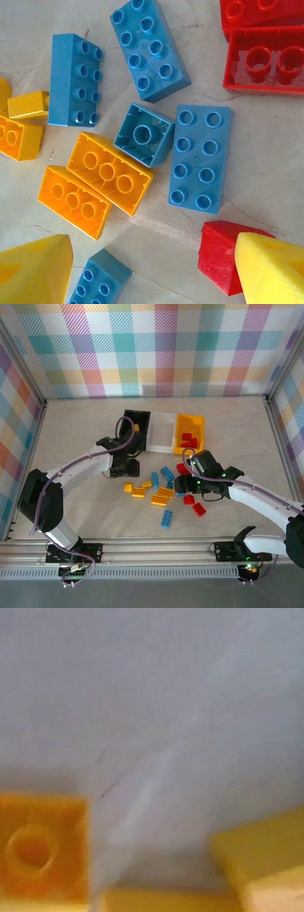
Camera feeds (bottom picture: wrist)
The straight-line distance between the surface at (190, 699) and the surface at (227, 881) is 6.0 cm.
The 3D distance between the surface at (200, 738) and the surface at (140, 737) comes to 1.8 cm.
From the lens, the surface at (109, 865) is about 18.5 cm away.
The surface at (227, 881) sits 19.4 cm from the camera.
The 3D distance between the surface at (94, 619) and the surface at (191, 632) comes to 2.8 cm.
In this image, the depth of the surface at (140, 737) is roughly 17.6 cm.
